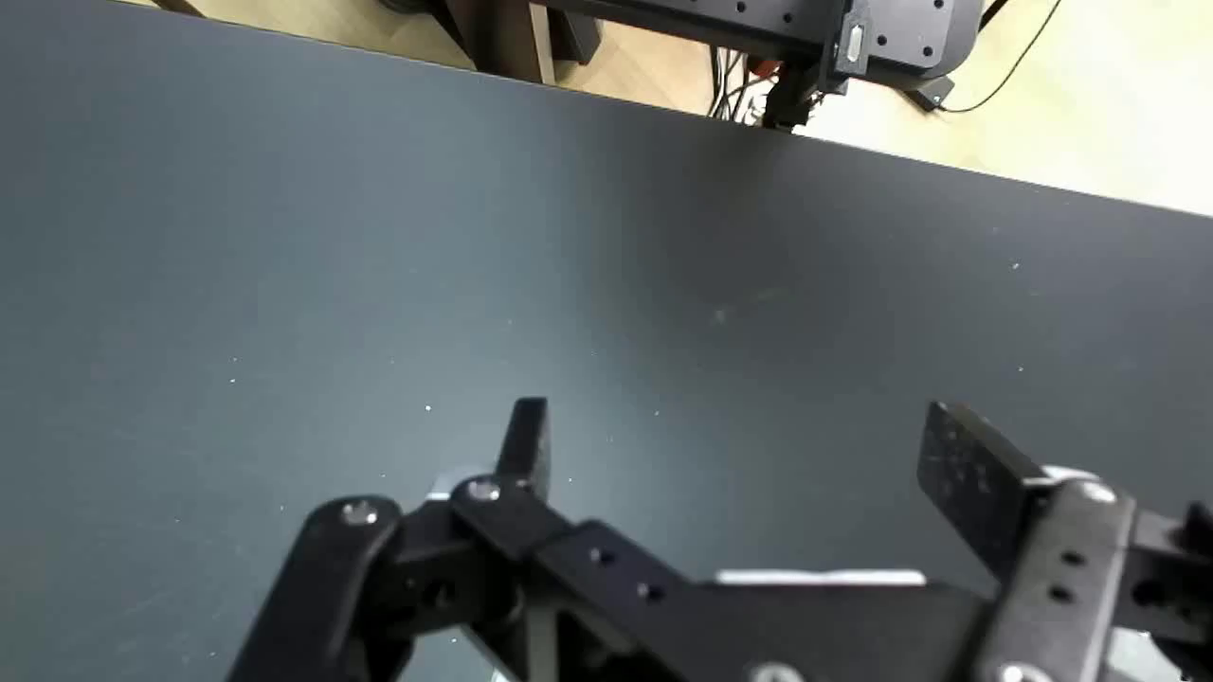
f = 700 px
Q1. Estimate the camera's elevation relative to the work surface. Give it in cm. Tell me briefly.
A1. The camera is at 43.8 cm.

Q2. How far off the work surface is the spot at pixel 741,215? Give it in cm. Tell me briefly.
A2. Its height is 0.0 cm.

